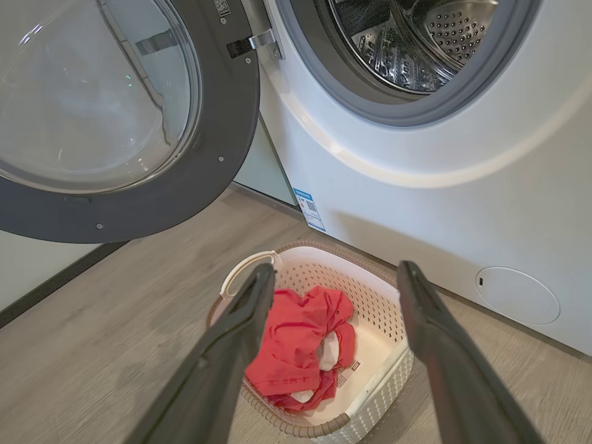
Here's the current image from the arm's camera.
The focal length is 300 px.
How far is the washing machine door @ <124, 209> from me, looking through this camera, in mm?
483 millimetres
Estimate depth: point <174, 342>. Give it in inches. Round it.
25 inches
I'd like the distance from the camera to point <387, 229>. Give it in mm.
518 millimetres
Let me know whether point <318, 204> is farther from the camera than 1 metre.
No
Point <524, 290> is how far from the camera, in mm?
366 millimetres
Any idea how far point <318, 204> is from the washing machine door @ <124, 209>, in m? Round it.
0.35 metres
